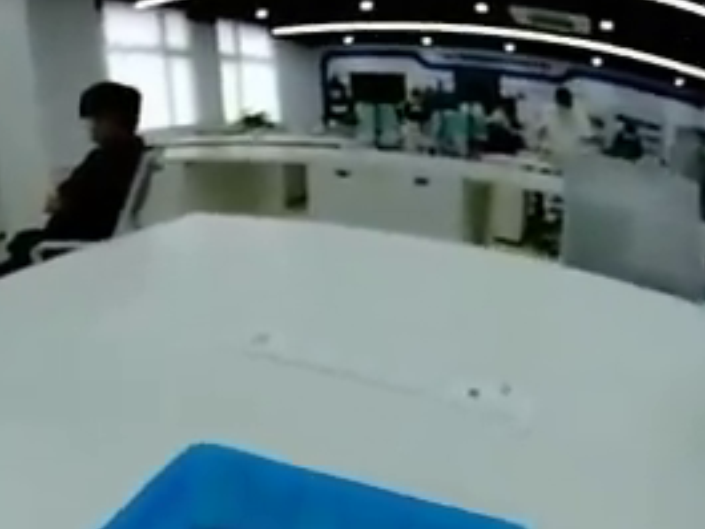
Which object has the greater depth, the spot at <387, 237> or the spot at <615, 498>? Use a full sentence.
Between the spot at <615, 498> and the spot at <387, 237>, the one that lies farther from the camera is the spot at <387, 237>.

Tell me the distance between the spot at <597, 203> and the spot at <615, 498>. Use a full sentence.
As the crow flies, the spot at <597, 203> to the spot at <615, 498> is 1.25 m.

Find the depth of the spot at <615, 139>. Use a full sentence.
From the lens, the spot at <615, 139> is about 4.60 m away.

Find the depth of the spot at <597, 203>. Use a full sentence.
The spot at <597, 203> lies at roughly 1.42 m from the camera.

